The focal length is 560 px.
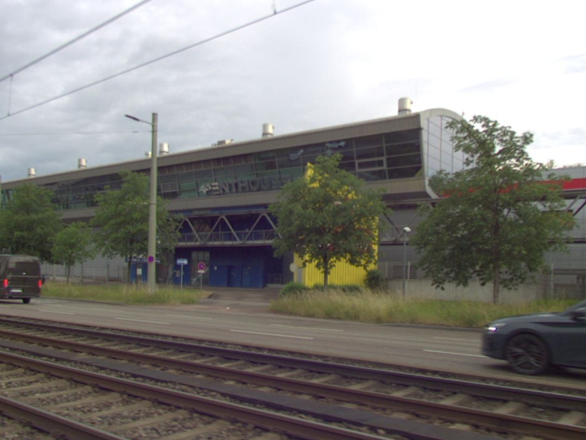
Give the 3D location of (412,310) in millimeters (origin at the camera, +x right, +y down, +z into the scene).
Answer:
(4491, 3302, 21212)

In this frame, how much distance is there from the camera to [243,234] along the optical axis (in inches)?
2415

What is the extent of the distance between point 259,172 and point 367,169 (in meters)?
12.6

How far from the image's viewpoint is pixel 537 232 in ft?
77.5

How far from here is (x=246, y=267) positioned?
60.7 m

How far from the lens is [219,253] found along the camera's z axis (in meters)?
63.1

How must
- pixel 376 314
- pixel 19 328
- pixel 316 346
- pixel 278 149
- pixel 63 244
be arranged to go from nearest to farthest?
pixel 316 346 < pixel 19 328 < pixel 376 314 < pixel 63 244 < pixel 278 149

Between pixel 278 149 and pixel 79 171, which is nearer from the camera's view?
pixel 278 149

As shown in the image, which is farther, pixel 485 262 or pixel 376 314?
pixel 485 262

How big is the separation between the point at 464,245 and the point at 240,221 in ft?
135

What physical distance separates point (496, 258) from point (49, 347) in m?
17.3

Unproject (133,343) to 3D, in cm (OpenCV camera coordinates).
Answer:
(-342, 257, 1172)

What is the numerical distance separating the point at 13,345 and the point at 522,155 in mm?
20182

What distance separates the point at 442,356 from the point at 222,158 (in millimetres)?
52883

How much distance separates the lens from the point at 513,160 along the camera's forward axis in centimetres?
2314

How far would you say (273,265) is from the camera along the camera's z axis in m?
61.0

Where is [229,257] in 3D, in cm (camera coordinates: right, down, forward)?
(-710, 404, 6218)

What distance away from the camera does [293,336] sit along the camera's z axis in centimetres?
1429

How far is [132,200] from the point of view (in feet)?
125

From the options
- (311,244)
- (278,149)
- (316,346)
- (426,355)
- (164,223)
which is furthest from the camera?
(278,149)

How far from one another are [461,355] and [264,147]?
48.5 m

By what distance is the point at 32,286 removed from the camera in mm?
28209

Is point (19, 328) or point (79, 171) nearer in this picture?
point (19, 328)
